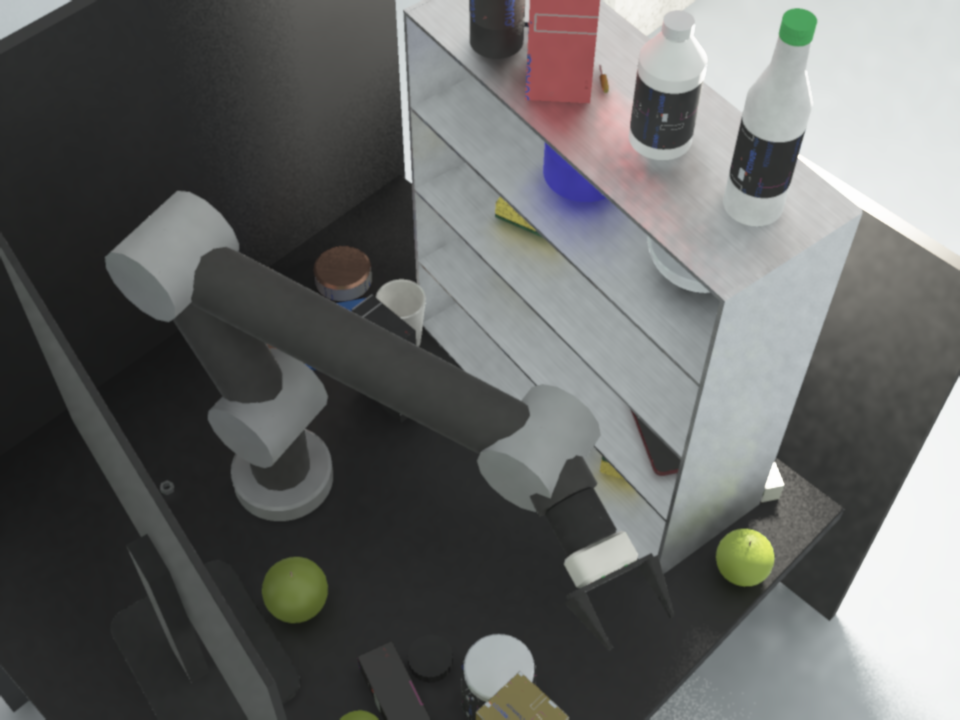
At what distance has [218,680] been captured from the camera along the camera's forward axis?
1.623 m

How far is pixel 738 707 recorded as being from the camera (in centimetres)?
226.0

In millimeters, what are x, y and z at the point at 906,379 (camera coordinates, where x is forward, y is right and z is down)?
(1819, 585, 27)

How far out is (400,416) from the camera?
1843 millimetres

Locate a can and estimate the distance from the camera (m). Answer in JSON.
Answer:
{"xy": [342, 273], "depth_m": 1.971}

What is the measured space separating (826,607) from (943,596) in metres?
0.230

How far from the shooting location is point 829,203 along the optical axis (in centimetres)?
132.3

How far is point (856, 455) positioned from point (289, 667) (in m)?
0.917

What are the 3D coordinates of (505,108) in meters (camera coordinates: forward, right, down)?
(1.605, 0.031, -0.304)

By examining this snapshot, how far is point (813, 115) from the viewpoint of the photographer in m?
3.109

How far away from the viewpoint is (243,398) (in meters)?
1.600

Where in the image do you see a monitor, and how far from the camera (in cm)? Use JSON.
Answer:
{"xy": [168, 572], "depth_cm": 141.0}

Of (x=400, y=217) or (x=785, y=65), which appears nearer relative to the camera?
(x=785, y=65)

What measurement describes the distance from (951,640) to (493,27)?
4.911 ft

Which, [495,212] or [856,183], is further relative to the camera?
[856,183]

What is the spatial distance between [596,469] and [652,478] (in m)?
0.182

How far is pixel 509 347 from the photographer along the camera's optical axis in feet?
5.743

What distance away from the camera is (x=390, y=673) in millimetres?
1601

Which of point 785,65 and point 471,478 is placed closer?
point 785,65
